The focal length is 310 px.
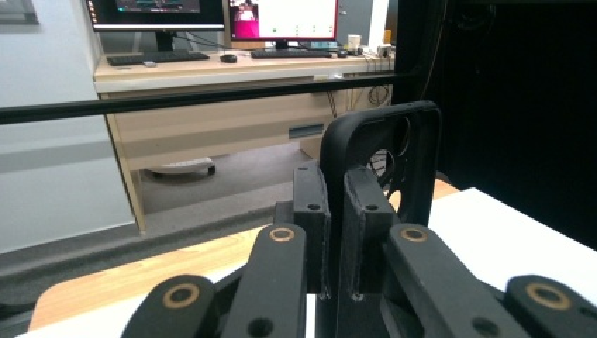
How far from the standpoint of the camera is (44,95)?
1065mm

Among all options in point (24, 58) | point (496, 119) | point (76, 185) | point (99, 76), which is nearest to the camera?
point (24, 58)

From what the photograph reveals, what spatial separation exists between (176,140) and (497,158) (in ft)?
4.871

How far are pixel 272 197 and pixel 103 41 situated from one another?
1.303m

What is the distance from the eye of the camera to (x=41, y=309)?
1.349 feet

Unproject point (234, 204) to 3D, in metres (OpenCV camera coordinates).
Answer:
(-0.360, 0.201, 1.694)

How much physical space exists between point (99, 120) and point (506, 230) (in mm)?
1351

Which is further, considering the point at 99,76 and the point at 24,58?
the point at 99,76

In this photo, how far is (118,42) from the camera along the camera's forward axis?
5.729 feet

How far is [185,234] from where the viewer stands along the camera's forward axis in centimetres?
147.0

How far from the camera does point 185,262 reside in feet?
1.589

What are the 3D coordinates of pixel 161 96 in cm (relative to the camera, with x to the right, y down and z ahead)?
(-44.6, -23.3, 98.1)

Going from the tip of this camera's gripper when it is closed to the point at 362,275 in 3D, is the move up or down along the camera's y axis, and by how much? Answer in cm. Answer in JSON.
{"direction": "down", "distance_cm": 2.0}

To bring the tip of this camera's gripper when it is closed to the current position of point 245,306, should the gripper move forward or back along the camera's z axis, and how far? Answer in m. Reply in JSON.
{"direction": "back", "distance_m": 0.064}

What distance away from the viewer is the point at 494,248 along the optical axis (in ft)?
1.646

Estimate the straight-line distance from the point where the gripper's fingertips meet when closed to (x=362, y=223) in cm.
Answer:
4.0

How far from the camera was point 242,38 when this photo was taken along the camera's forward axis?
168.8 centimetres

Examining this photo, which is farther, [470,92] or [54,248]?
[470,92]

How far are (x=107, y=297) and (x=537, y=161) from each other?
1.497 meters

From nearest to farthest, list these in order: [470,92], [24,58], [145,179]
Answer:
1. [24,58]
2. [470,92]
3. [145,179]

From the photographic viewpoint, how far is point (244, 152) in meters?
2.258

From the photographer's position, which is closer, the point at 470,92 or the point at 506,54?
the point at 506,54

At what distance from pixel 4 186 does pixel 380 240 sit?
5.075 feet

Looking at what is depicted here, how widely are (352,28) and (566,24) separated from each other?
3.595 m

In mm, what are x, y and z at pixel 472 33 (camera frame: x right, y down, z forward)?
(766, -601, 1341)

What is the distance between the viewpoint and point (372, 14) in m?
4.350

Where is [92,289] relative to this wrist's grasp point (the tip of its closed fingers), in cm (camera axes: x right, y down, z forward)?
(-31.0, 16.8, 32.5)
